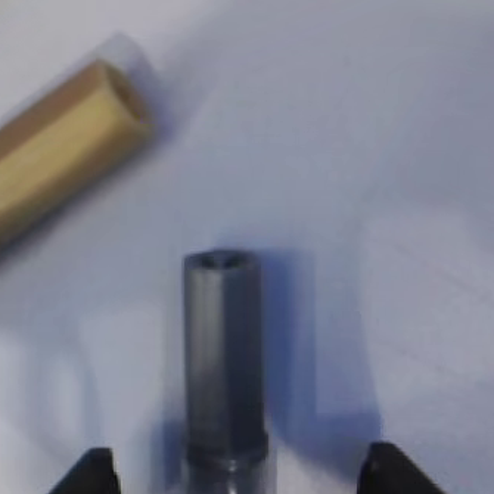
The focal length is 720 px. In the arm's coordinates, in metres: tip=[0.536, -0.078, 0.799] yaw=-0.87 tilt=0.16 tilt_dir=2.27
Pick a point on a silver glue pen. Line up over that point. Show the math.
Silver glue pen: at (224, 432)
Going straight down, the gripper lands at: (233, 465)
Error right in the image: about 0.000 m
Error up in the image: about 0.012 m
Image right, in the arm's axes = (cos(yaw), sin(yaw)) = (cos(-0.87), sin(-0.87)) = (0.645, -0.764)
Image up, in the arm's axes = (-sin(yaw), cos(yaw)) = (0.764, 0.645)
Move = error right * image right + error up * image up = 0.000 * (0.645, -0.764) + 0.012 * (0.764, 0.645) = (0.009, 0.008) m
Goal = tip + move = (0.536, -0.078) + (0.009, 0.008) = (0.545, -0.070) m
Length of the move = sqrt(0.009^2 + 0.008^2) = 0.012 m
Lined up before the move (within 0.02 m)? 0.012 < 0.02, so yes
